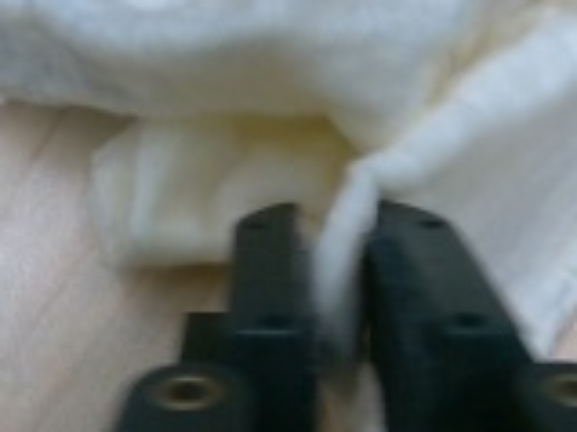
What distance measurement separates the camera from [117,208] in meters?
0.125

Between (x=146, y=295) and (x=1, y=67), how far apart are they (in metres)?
0.041

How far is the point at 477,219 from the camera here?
4.83 inches

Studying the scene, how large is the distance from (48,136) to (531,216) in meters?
0.083

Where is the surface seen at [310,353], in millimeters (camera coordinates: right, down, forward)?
(2, 14, 78)

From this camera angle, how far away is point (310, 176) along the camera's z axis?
0.120 metres

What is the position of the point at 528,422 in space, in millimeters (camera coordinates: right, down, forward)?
(22, 19, 70)

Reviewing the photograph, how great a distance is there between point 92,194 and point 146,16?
3.6 centimetres

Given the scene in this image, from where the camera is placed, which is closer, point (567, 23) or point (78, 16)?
point (78, 16)

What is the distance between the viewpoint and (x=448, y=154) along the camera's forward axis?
0.118 meters

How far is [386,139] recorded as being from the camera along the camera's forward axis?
0.117 m

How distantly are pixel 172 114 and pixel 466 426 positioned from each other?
0.064m

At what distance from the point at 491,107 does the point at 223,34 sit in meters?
0.042

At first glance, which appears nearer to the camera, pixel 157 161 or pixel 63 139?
pixel 157 161

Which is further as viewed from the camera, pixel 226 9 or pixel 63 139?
pixel 63 139

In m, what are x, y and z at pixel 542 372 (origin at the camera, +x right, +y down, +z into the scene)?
(0.025, 0.015, 0.076)

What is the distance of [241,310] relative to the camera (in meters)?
0.083

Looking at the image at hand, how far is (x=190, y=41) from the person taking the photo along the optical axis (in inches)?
4.28

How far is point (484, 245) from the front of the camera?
12.2 centimetres

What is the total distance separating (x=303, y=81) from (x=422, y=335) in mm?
48

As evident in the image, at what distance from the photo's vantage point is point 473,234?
0.399 feet
